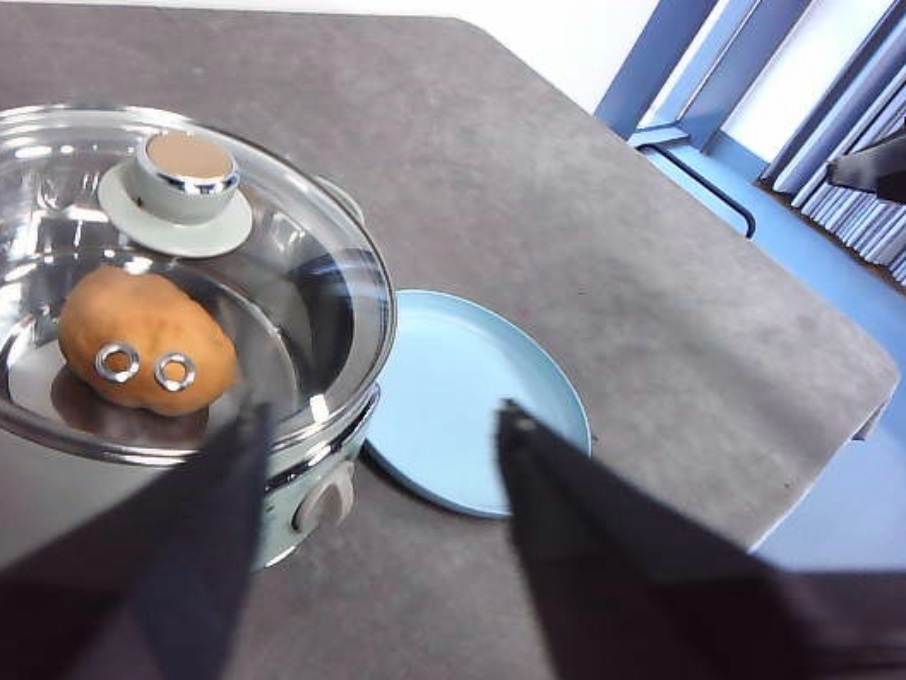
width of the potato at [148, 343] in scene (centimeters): 6.4
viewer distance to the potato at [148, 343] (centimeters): 38.0
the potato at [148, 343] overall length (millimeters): 92
